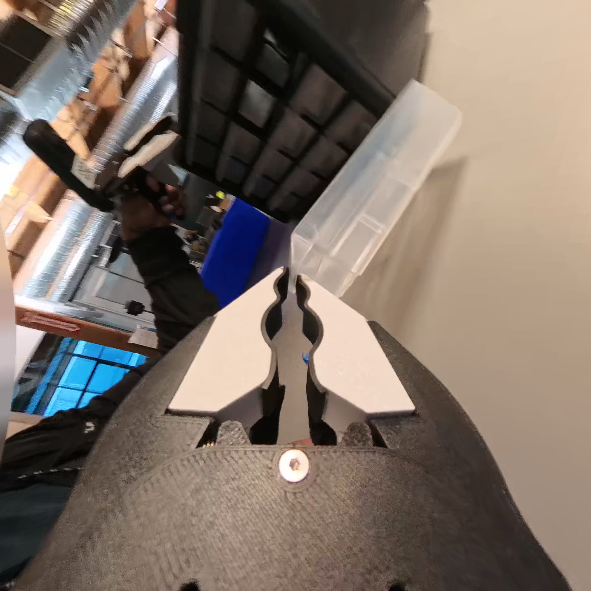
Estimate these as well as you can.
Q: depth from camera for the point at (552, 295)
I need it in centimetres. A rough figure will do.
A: About 10 centimetres.
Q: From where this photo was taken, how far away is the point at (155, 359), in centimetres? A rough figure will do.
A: About 44 centimetres.
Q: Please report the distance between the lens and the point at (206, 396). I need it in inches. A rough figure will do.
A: About 3 inches.
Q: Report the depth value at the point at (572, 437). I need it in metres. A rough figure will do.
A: About 0.08 metres.
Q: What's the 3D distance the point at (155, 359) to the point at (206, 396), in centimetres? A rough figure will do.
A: About 44 centimetres.
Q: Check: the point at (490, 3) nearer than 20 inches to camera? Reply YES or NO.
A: YES.
